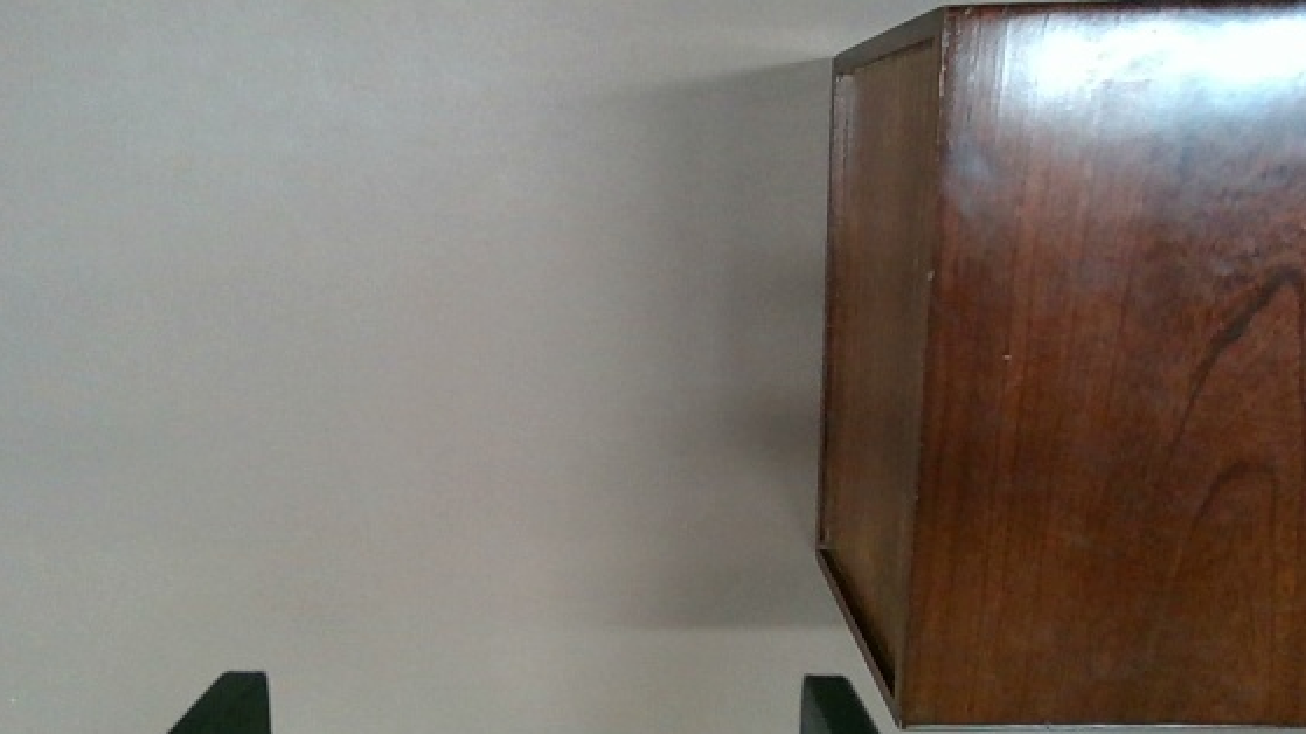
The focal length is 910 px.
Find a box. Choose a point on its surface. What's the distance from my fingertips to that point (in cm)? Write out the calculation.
Where the fingertips would meet: at (534, 724), depth ≈ 16.4 cm
Box: at (1075, 494), depth ≈ 42.4 cm
Ahead = object depth - fingertip depth = 42.4 - 16.4 = 26.0 cm
Right of the fingertips ≈ 23.9 cm
Down from the fingertips ≈ -0.9 cm
Straight-line distance = sqrt(ahead^2 + right^2 + down^2) = sqrt(26.0^2 + 23.9^2 + (-0.9)^2) = 35.3 cm
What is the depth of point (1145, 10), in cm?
37.5
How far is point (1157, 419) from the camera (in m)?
0.414
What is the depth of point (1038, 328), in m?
0.406
